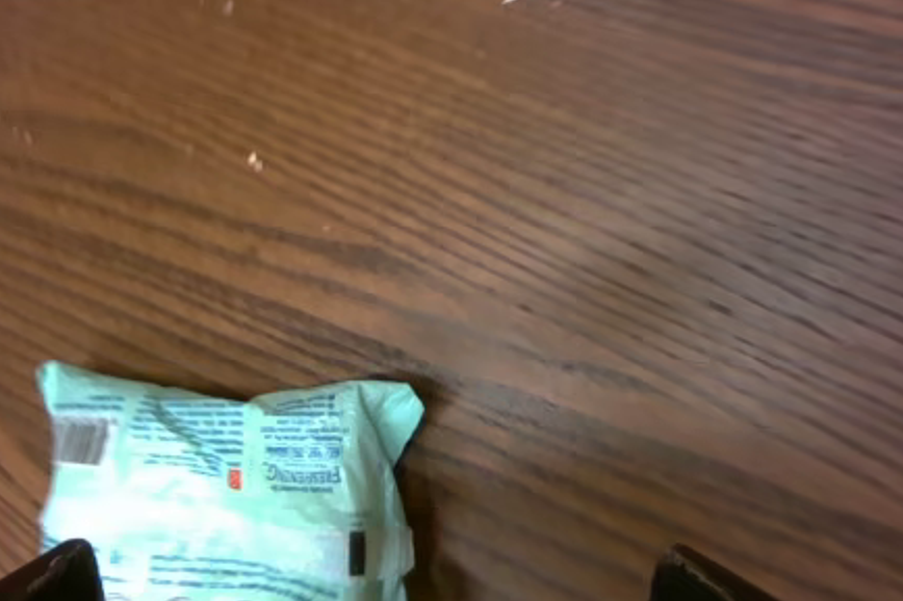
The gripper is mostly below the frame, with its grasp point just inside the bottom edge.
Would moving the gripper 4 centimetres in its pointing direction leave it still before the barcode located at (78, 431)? Yep
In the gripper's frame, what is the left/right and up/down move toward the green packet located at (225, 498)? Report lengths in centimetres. 3.8 centimetres to the left, then 4.1 centimetres down
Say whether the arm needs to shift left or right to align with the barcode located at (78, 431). Left
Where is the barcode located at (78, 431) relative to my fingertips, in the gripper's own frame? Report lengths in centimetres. 8.3 centimetres to the left, then 3.4 centimetres down, then 8.9 centimetres forward
